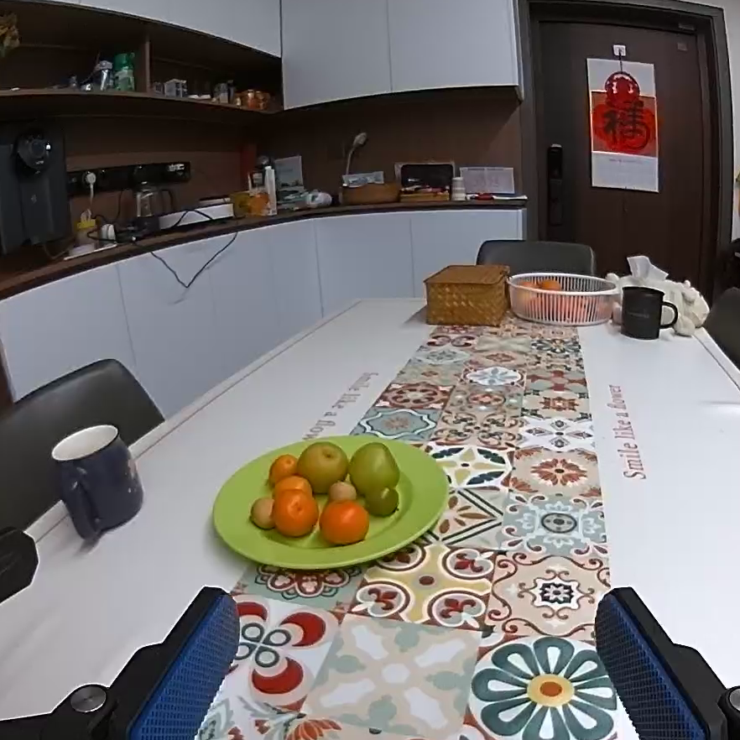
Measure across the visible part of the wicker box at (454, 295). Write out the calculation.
Actual size ≈ 16.9 cm
Opposite edges: (426, 295), (507, 295)
Size in pixels = 507 − 426 = 81 px
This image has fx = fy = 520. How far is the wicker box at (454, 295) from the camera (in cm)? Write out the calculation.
Depth = focal length × actual size / size in pixels = 520 × 16.9 / 81 = 108.5 cm
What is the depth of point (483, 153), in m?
2.038
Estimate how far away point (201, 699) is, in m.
0.090
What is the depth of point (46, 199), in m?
1.103
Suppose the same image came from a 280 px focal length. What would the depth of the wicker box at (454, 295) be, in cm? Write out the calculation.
Depth = focal length × actual size / size in pixels = 280 × 16.9 / 81 = 58.4 cm
